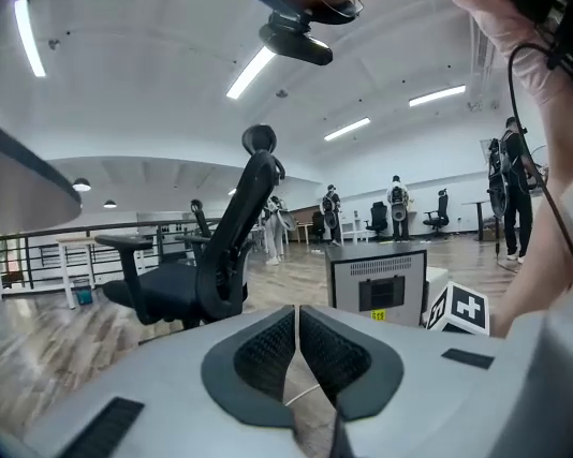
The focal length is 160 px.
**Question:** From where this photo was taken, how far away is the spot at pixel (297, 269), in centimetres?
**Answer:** 237.6 cm.

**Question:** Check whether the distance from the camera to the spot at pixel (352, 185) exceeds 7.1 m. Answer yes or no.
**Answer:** No.

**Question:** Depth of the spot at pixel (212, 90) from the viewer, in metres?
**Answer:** 2.517 m.

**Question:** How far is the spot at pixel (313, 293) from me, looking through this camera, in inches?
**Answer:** 56.5 in.

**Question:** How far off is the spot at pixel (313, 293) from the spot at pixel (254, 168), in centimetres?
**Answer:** 128.9 cm.

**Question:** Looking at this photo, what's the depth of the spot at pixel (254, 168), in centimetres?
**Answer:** 47.3 cm.

